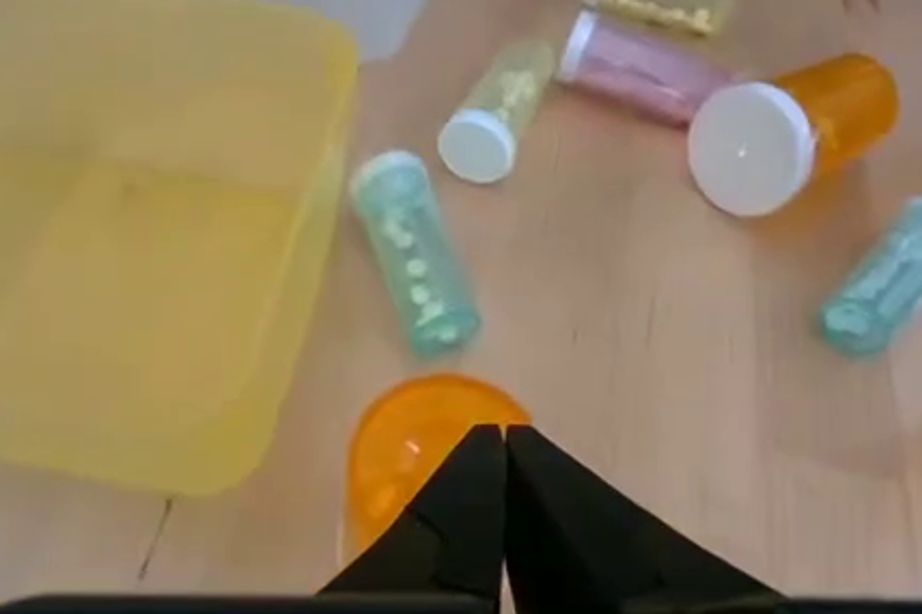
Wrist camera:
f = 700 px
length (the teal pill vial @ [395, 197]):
0.068 metres
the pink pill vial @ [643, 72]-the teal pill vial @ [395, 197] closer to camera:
the teal pill vial
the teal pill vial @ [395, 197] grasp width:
0.023 metres
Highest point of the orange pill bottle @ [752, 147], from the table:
0.047 metres
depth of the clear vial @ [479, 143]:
0.251 metres
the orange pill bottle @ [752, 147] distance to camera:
0.245 metres
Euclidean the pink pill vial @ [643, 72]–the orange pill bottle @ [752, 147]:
0.062 metres
